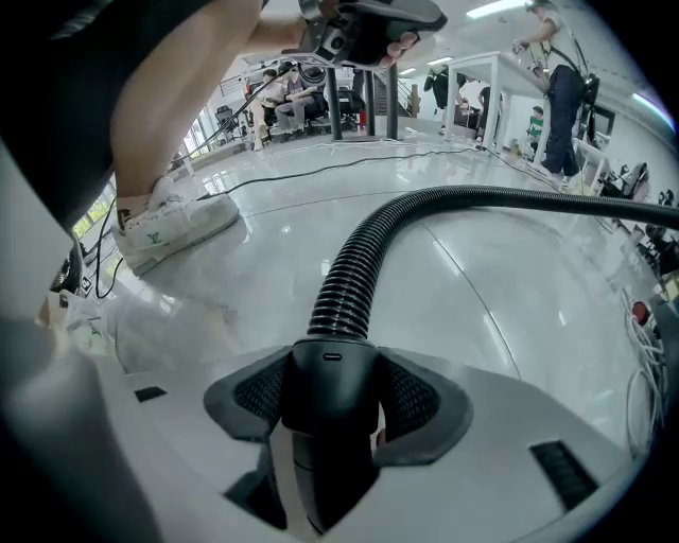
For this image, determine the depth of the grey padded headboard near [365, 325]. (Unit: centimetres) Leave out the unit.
grey padded headboard not visible

